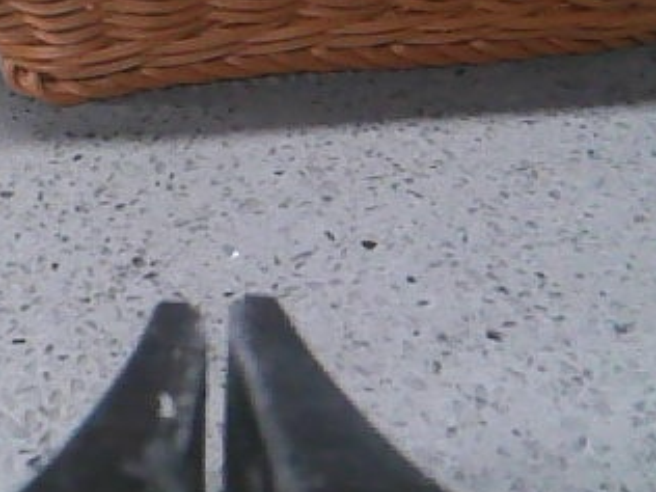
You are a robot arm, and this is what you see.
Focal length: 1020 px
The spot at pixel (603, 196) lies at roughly 22.0 centimetres from the camera.
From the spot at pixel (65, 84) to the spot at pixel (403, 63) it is 8.2 centimetres.
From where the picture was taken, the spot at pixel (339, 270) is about 19.5 centimetres away.
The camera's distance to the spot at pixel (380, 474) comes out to 7.9 centimetres.
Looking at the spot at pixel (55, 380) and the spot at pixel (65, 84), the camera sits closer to the spot at pixel (55, 380).
